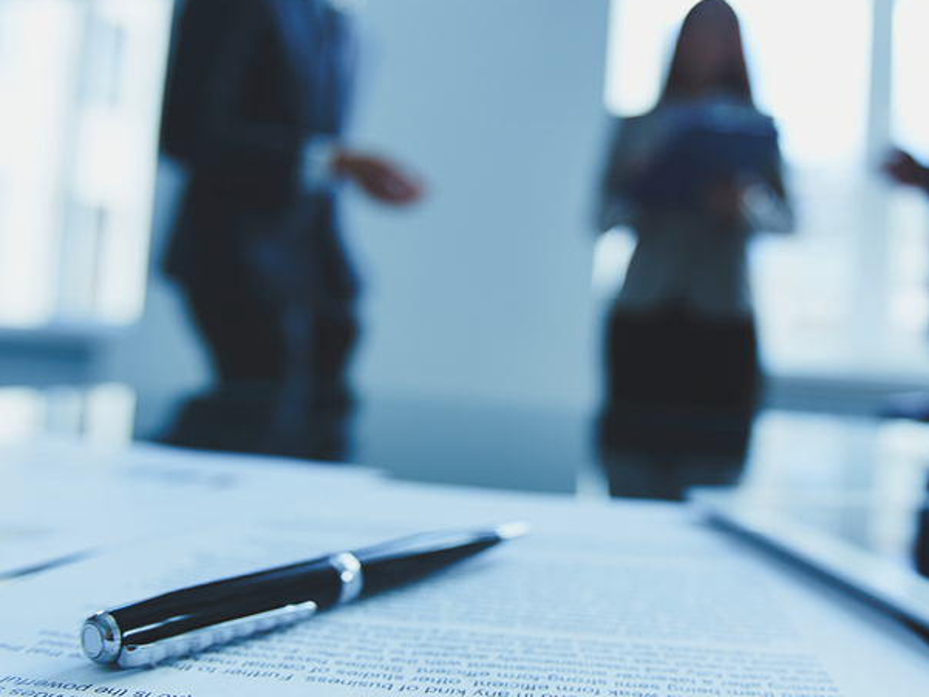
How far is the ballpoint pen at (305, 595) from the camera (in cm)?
19.6
